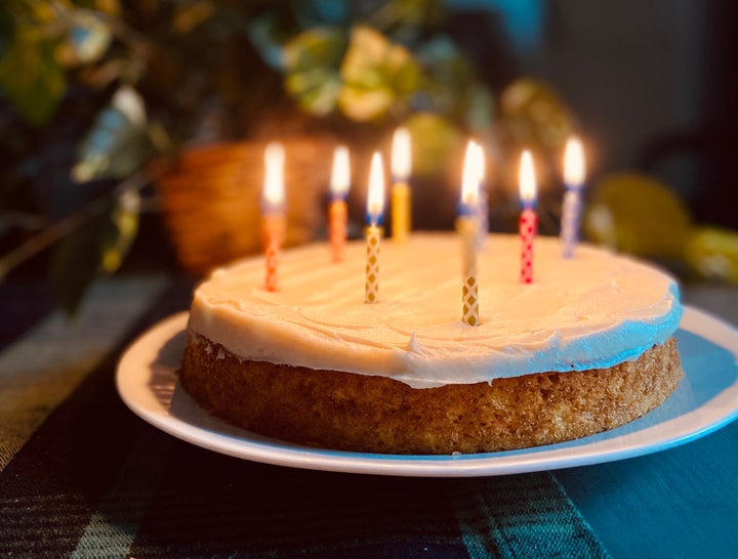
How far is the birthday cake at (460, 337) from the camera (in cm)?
26.8
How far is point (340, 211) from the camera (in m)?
0.39
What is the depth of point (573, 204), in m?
0.38
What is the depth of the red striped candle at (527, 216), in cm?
33.6
